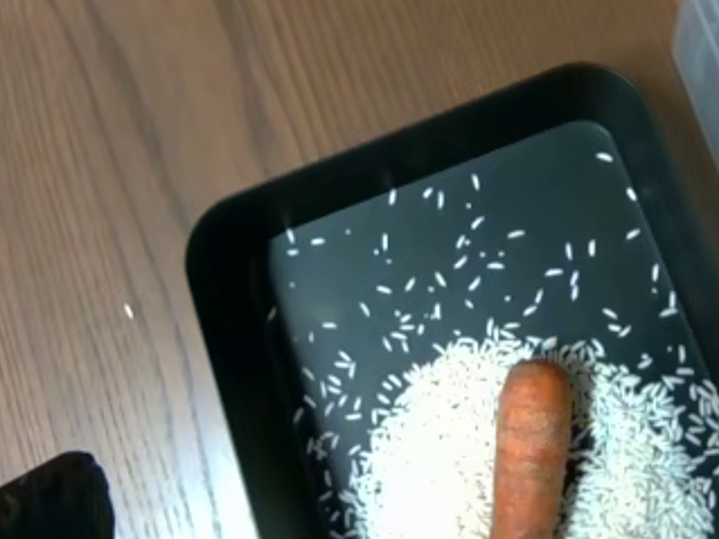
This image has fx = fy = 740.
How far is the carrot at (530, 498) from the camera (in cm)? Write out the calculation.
Actual size: about 2.4 cm
Endpoints: (494, 496), (559, 501)
Apparent size = sqrt((559 - 494)^2 + (501 - 496)^2) = 65 px
Depth = focal length * actual size / apparent size = 740 * 2.4 / 65 = 27.3 cm
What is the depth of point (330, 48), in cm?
33.5
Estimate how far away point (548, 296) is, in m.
0.299
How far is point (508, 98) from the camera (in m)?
0.284
